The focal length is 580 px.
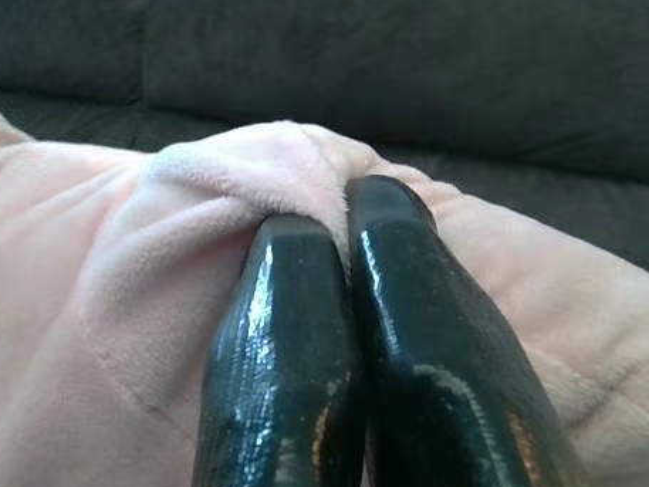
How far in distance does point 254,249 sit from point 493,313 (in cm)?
3.2

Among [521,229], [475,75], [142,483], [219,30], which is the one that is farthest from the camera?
[219,30]

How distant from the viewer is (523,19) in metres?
0.564

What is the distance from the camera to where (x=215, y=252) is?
0.280 ft

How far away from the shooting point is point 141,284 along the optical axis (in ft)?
0.276

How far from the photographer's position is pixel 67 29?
0.794 metres

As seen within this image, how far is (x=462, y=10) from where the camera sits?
579 millimetres

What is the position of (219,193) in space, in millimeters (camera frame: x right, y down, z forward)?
(-17, -8, 88)

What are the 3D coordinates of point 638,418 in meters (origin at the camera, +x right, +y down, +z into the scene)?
(0.044, 0.025, 0.086)

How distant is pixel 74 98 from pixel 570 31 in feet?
2.197

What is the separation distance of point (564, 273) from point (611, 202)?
1.799 feet

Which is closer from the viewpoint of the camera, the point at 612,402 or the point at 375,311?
the point at 375,311

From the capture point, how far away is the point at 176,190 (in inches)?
3.66

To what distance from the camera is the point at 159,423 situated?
0.084 meters

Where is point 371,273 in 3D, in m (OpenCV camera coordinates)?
(0.005, 0.003, 0.068)

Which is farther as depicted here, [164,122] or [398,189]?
[164,122]

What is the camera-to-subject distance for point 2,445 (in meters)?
0.085

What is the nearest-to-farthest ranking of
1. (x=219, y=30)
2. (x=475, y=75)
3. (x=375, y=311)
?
(x=375, y=311) → (x=475, y=75) → (x=219, y=30)

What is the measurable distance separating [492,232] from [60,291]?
0.255 ft

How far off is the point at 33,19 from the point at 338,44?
19.47 inches

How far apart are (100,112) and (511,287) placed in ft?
2.747

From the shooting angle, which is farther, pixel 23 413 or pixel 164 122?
pixel 164 122

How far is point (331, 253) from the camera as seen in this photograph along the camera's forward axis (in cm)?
7.2
